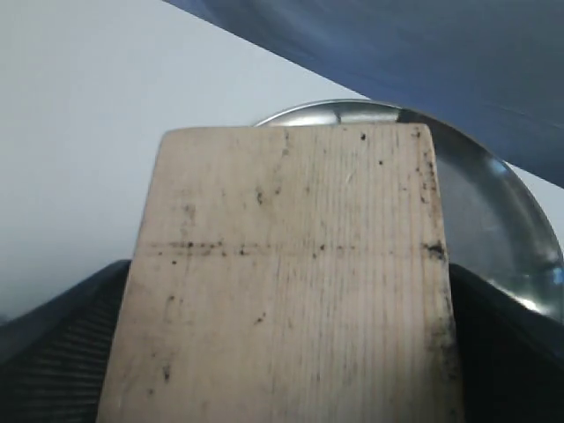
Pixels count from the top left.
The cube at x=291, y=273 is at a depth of 10.3cm.
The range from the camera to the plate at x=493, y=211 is 34.0cm.
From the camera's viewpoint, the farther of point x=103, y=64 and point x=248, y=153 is point x=103, y=64.
